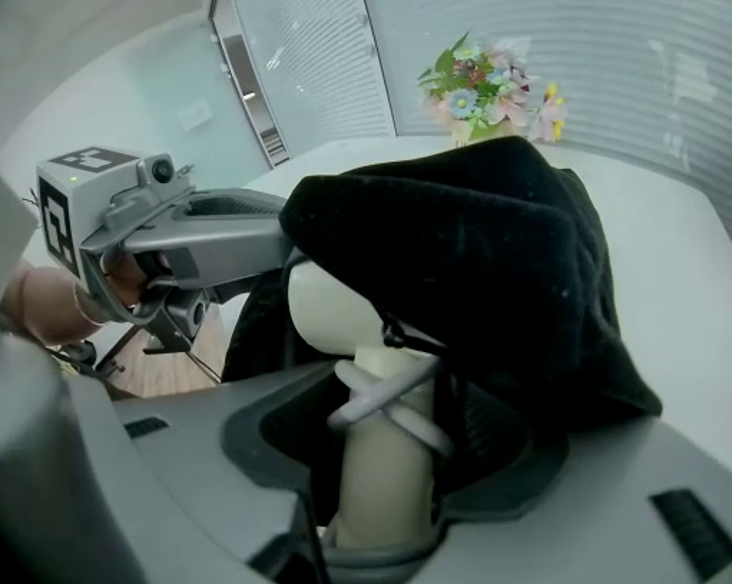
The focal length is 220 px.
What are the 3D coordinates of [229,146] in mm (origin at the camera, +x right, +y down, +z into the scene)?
(-1383, -1334, 1671)

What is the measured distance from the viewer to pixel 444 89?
0.742 ft

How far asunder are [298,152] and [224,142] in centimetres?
114.2

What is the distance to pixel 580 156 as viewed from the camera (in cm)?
22.2

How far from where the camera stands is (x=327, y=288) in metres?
0.090

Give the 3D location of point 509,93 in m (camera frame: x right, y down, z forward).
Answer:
(0.167, -0.236, 0.156)

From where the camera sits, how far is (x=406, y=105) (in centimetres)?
47.9

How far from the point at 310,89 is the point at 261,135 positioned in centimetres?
150.9

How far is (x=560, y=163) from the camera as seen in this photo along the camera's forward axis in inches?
8.97

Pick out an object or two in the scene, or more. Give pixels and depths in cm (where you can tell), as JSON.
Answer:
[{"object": "bag", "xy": [513, 271]}, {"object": "hair dryer", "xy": [330, 314], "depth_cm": 9.2}]

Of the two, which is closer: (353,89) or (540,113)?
(540,113)

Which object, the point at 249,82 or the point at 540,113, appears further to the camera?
the point at 249,82

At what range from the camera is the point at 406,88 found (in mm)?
434

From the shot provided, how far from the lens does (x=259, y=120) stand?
1.698 meters

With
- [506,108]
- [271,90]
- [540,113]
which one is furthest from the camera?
[271,90]

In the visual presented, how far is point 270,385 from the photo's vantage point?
0.073 metres

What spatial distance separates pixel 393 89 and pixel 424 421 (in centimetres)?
75.0

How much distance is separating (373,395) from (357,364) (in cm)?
1.6
